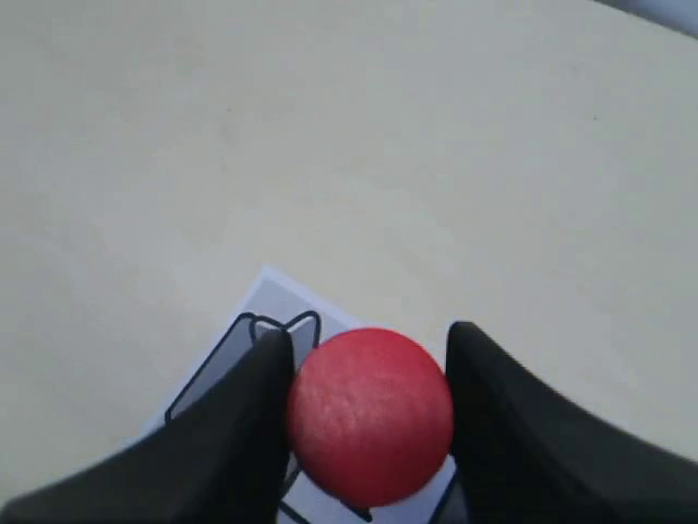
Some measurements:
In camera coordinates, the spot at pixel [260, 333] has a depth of 21 cm.
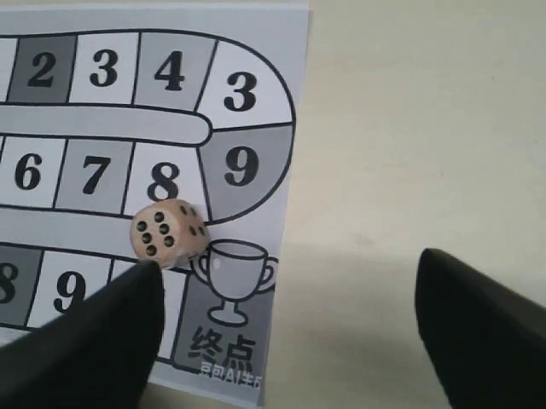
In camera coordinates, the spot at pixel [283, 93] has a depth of 23 cm.
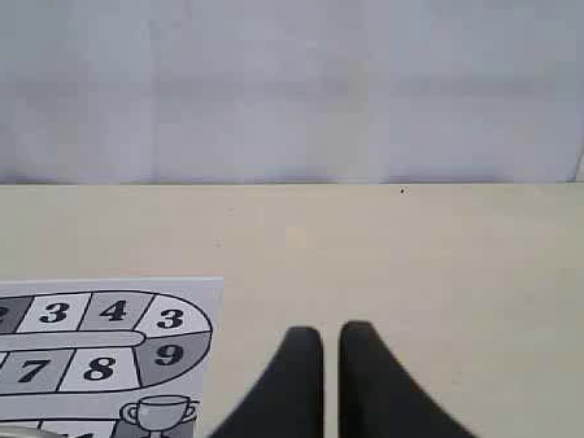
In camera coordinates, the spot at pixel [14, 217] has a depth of 65 cm.
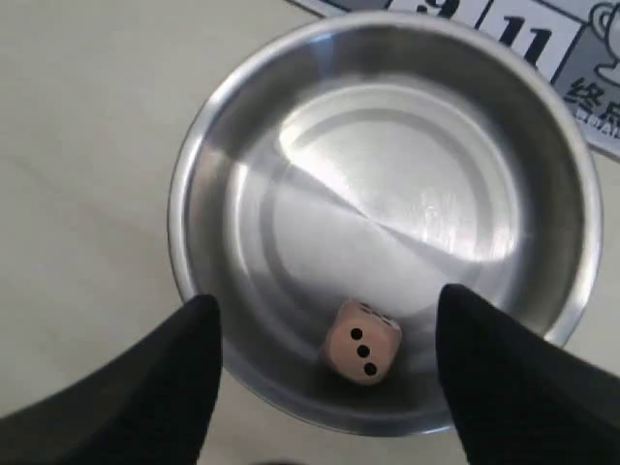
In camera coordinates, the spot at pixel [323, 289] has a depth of 25 cm.
